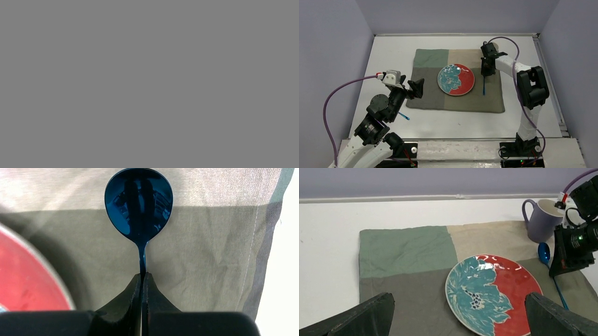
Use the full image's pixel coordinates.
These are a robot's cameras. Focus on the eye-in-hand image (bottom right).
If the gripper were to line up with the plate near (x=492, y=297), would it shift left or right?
right
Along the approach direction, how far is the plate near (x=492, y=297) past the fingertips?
19.6cm
